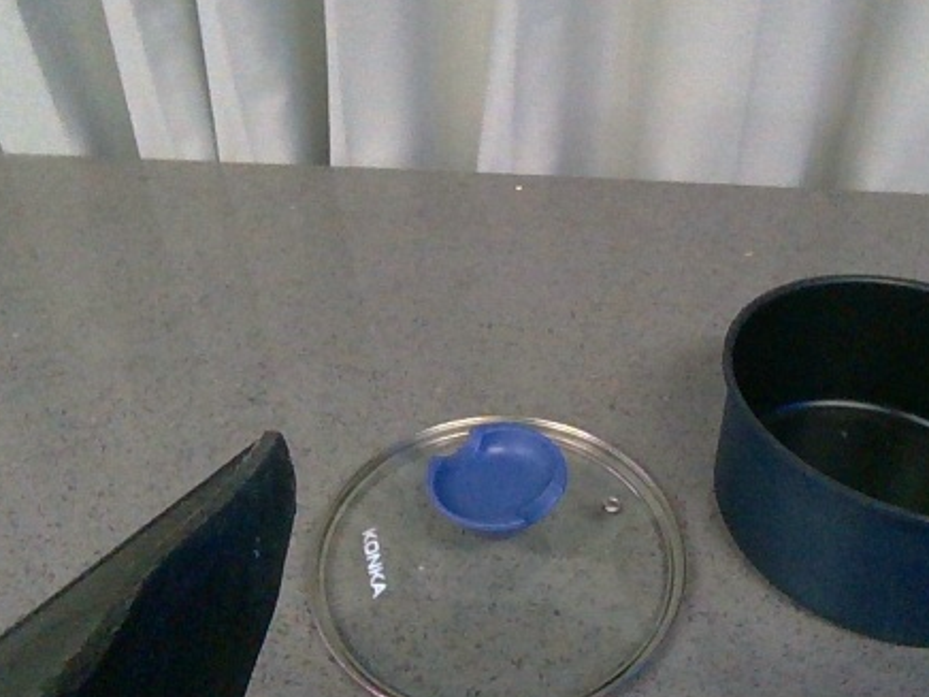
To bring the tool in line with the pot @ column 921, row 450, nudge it right.
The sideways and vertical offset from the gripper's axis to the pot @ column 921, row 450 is 19 centimeters right and 23 centimeters down.
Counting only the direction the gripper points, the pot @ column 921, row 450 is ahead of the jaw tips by 26 centimeters.
